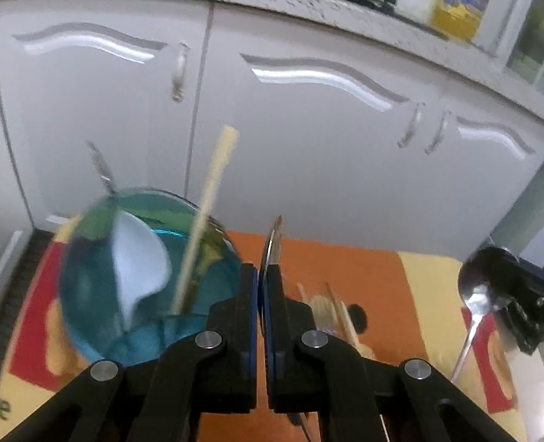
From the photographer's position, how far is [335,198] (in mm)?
737

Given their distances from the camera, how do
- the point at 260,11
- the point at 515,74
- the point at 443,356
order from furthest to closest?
the point at 515,74
the point at 260,11
the point at 443,356

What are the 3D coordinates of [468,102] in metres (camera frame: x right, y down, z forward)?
(0.407, -0.233, 0.563)

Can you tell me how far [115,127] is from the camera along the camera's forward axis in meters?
0.582

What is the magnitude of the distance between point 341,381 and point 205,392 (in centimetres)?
3.1

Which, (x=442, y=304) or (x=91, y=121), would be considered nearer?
(x=442, y=304)

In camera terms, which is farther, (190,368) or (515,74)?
(515,74)

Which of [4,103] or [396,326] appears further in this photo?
[4,103]

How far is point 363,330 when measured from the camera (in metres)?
0.347

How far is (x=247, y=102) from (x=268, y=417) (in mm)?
494

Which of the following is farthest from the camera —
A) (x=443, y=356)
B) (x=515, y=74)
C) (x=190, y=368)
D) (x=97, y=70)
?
(x=515, y=74)

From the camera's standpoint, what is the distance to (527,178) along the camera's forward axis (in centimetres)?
72.2

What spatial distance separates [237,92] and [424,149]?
0.406 meters

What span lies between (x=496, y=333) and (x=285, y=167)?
1.642 feet

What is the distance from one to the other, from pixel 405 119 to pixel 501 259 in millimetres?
504

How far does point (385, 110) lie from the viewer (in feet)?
1.897

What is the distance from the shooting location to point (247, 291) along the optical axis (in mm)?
105

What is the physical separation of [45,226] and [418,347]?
93.5cm

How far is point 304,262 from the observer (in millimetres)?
395

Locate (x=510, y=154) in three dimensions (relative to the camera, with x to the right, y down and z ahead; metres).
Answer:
(0.596, -0.152, 0.659)

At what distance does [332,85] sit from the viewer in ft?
1.785

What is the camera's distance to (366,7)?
1.600ft

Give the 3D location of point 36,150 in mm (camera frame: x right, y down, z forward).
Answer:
(-536, -152, 608)
